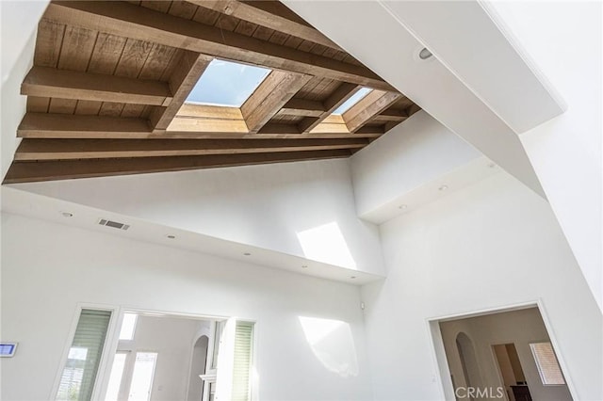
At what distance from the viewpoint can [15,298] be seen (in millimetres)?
3676

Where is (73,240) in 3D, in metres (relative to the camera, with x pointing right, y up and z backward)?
(-2.95, -0.52, -4.24)

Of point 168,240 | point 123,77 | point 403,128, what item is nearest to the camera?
point 123,77

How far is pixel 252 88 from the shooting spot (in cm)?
361

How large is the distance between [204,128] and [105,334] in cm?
294

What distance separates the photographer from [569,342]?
13.6 feet

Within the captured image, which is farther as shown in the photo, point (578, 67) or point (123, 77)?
point (123, 77)

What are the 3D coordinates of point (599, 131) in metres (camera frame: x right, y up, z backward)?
(1.37, 0.32, -1.51)

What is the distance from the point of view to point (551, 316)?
436cm

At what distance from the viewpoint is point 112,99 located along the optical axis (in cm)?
263

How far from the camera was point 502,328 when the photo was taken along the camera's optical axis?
7.93 metres

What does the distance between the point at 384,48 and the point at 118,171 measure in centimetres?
361

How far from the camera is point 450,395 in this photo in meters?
5.23

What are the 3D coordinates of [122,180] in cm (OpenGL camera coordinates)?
(-227, 26, -418)

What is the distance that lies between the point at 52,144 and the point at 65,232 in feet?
5.12

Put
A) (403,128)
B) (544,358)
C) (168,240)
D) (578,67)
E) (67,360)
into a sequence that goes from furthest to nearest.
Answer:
(544,358)
(403,128)
(168,240)
(67,360)
(578,67)

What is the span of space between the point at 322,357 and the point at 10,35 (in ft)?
19.5

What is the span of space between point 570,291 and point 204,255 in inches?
203

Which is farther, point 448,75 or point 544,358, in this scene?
point 544,358

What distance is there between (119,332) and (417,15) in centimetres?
478

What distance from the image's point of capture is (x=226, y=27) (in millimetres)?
2492

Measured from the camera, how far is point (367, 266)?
6305 millimetres

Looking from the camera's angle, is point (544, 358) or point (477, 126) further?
point (544, 358)
